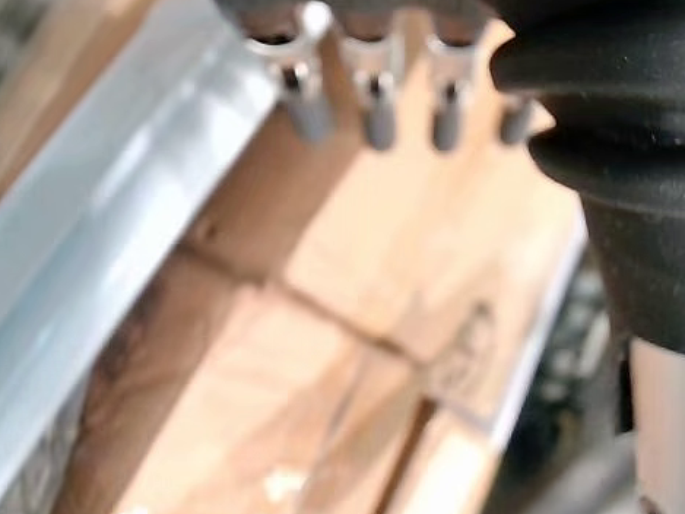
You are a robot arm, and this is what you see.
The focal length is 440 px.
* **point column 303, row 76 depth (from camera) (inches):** 5.1
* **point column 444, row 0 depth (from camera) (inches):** 3.4
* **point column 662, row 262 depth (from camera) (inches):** 2.4
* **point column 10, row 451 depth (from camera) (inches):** 5.6
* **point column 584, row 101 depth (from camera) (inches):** 2.3
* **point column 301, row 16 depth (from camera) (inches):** 4.3
